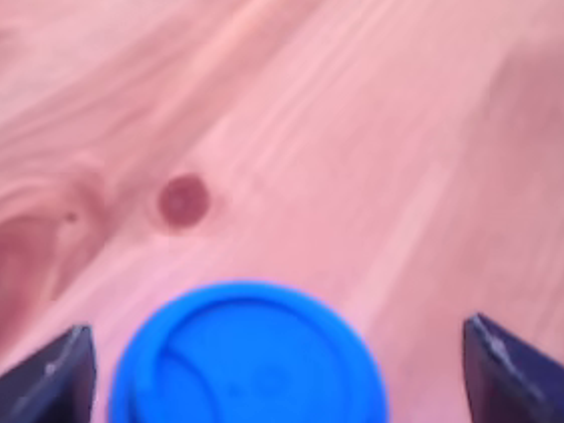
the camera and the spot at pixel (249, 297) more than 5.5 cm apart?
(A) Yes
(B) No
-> (A) Yes
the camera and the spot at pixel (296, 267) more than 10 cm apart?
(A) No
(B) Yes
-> (B) Yes
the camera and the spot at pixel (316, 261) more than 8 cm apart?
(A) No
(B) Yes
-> (B) Yes
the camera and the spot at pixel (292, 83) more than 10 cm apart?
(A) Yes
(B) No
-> (A) Yes
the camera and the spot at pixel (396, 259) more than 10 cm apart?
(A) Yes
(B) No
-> (A) Yes
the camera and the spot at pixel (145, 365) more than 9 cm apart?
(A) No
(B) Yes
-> (B) Yes
